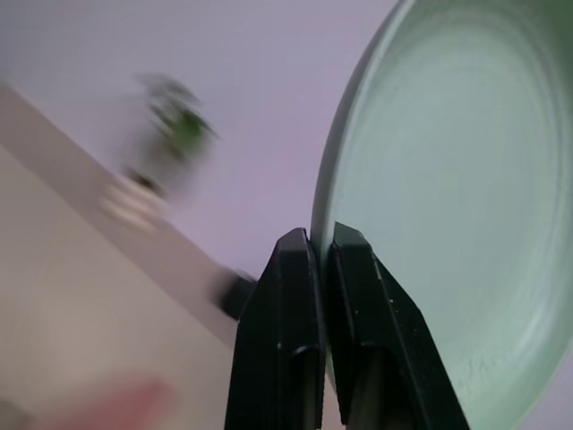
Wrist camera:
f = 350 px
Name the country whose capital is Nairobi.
Kenya
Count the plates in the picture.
One plate
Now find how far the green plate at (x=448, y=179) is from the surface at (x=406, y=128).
Approximately 0.030 m
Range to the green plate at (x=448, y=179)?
Approximately 0.133 m
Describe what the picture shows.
A black gripper holds a pale green plate by its rim, with a blurry, tilted background of a pale wall, a light surface and a green plant.
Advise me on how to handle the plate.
Grip the rim firmly but gently
